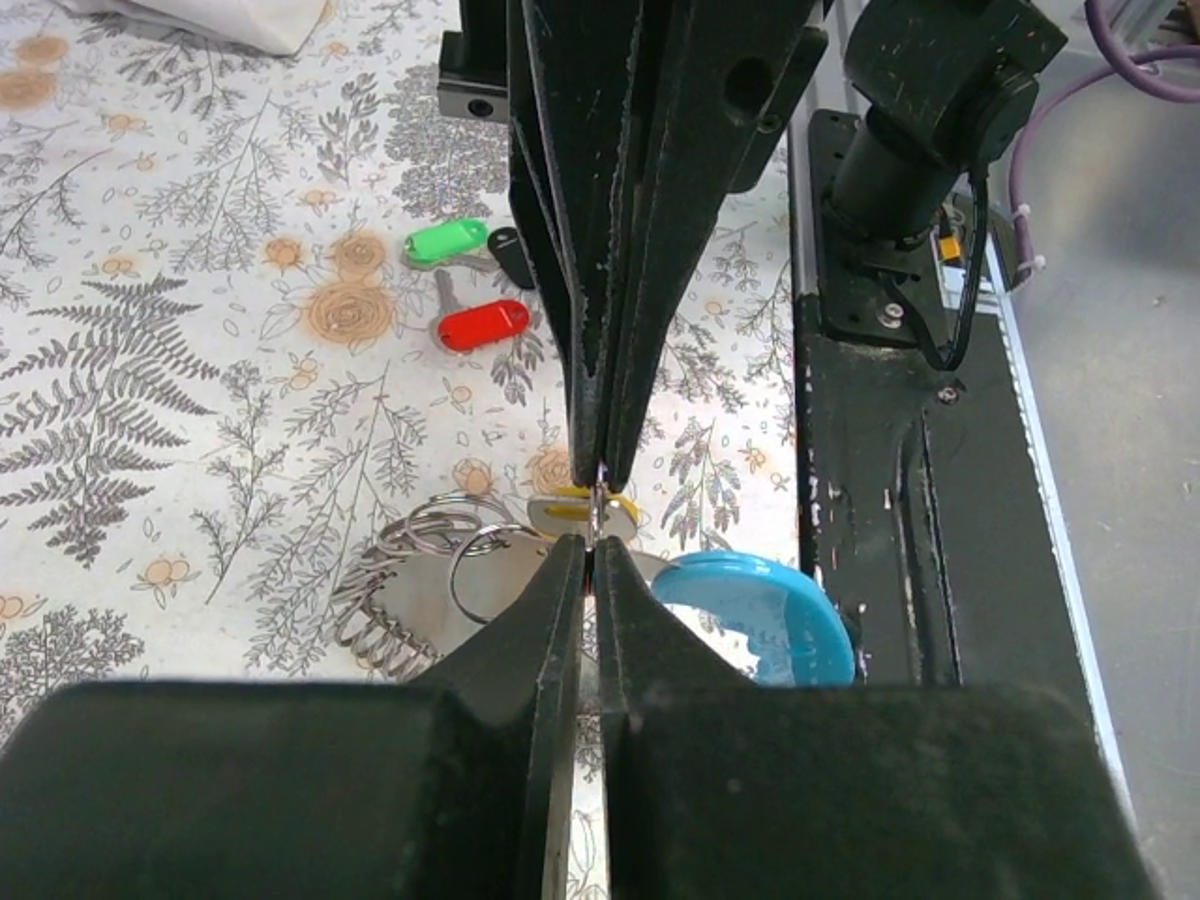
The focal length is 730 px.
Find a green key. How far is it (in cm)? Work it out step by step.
Position in the image: (439, 242)
Edge pixels: (407, 255), (484, 225)
Apparent size = sqrt((484 - 407)^2 + (255 - 225)^2) = 83 px
Actual size: about 4.7 cm
Depth = focal length * actual size / apparent size = 730 * 4.7 / 83 = 41.3 cm
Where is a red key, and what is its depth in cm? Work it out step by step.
Position in the image: (497, 319)
Edge pixels: (441, 338), (527, 310)
Apparent size = sqrt((527 - 441)^2 + (338 - 310)^2) = 90 px
Actual size: about 4.7 cm
Depth = focal length * actual size / apparent size = 730 * 4.7 / 90 = 38.1 cm
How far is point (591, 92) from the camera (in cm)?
11.5
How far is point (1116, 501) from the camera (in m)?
0.36
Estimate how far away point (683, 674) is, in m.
0.08
